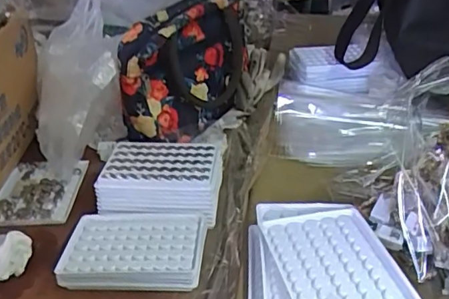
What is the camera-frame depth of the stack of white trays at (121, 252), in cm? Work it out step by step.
Edge pixels: (62, 252), (203, 254)
Actual span parallel to the image plane ≈ 13.9 cm
Span in pixels = √((203 - 62)² + (254 - 252)²) = 141 px
Focal length ≈ 510 px
Depth = focal length · actual span / span in pixels = 510 · 13.9 / 141 = 50.3 cm
